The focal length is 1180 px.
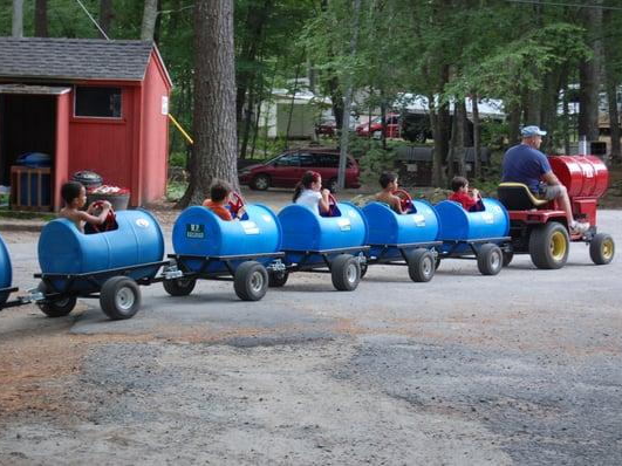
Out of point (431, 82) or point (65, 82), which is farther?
point (431, 82)

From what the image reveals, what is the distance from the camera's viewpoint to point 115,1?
45230 millimetres

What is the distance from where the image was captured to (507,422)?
281 inches

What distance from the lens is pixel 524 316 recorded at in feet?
37.8

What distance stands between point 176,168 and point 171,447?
3331cm

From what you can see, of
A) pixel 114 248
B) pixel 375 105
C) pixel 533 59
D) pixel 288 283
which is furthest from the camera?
pixel 375 105

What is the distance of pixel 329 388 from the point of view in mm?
8038

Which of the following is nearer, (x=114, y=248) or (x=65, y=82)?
(x=114, y=248)

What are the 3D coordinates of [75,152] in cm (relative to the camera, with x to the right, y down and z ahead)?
(-497, -170, 2490)

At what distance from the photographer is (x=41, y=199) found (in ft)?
76.7

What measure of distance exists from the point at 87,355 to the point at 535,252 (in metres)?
8.64

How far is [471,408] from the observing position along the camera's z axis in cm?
749

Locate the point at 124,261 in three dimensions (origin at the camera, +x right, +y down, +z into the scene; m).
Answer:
(-1.85, 0.28, 11.69)

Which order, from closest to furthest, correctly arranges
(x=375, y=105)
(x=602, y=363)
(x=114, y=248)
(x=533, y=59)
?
(x=602, y=363) < (x=114, y=248) < (x=533, y=59) < (x=375, y=105)

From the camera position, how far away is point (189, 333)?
10.3 m

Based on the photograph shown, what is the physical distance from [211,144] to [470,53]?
1016 cm

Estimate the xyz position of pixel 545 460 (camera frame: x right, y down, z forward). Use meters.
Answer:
(1.26, 1.23, 6.31)

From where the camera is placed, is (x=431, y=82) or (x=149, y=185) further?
(x=431, y=82)

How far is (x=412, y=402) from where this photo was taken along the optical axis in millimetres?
7648

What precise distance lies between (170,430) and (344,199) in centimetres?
2584

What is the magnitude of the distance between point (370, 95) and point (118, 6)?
443 inches

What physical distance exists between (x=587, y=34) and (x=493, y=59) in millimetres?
5009

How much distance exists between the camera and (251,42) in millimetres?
44284
